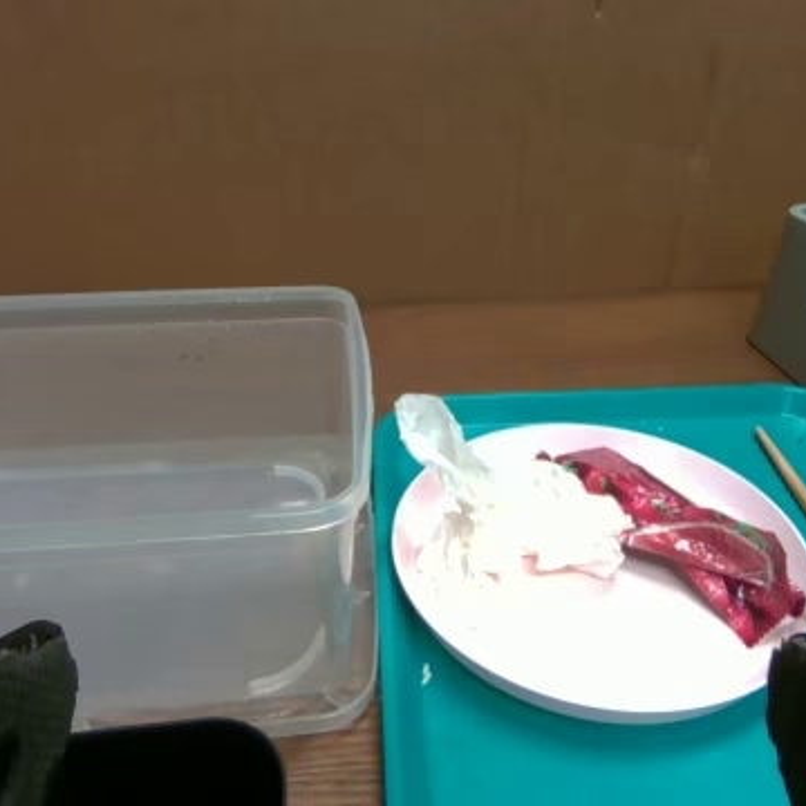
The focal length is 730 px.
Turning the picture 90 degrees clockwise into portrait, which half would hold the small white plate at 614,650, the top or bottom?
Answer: Bottom.
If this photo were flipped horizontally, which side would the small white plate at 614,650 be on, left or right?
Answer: Left.
